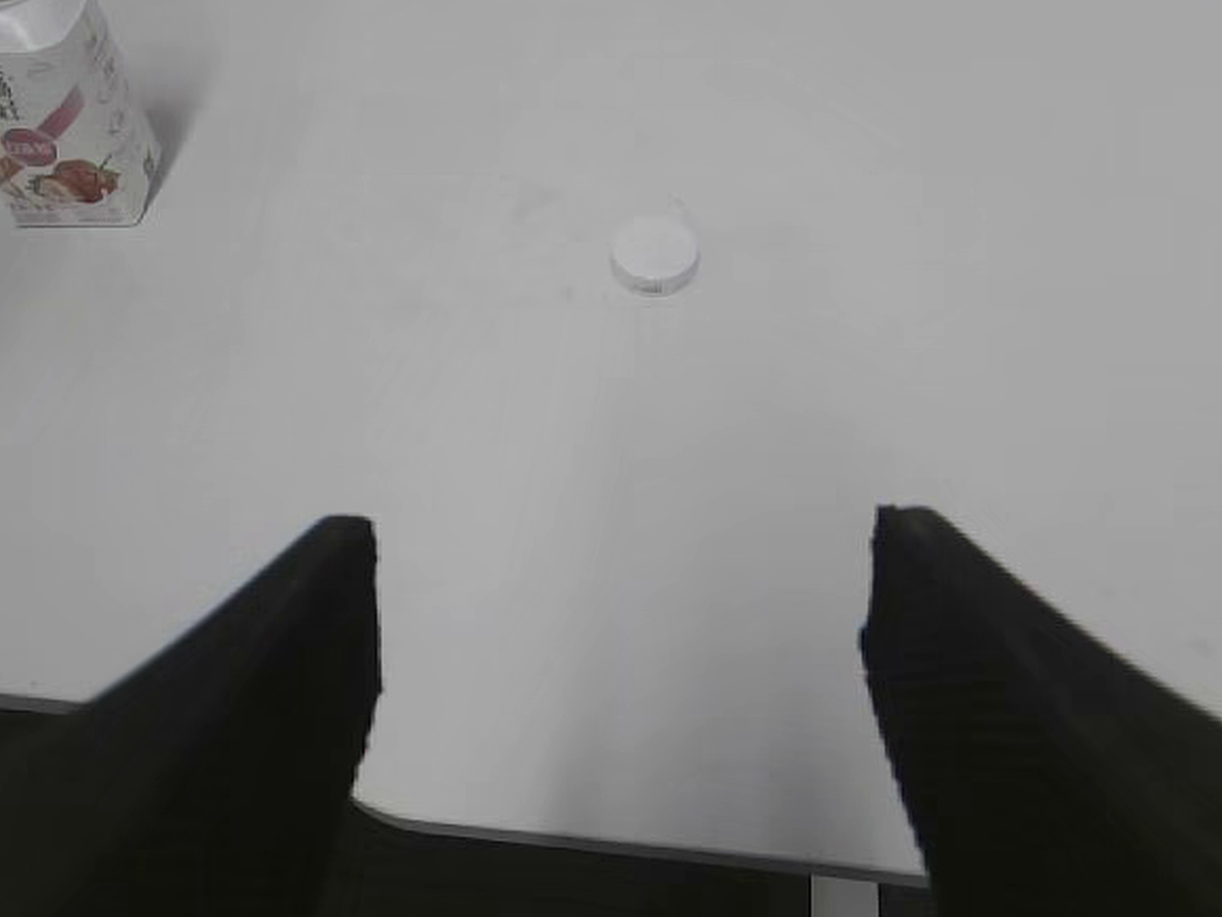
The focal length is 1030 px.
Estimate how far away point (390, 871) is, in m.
0.325
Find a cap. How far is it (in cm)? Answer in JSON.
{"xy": [654, 256], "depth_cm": 45.6}
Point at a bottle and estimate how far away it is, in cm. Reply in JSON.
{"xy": [51, 106], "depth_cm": 40.0}
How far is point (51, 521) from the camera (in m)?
0.374
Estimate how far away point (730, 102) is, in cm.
52.6
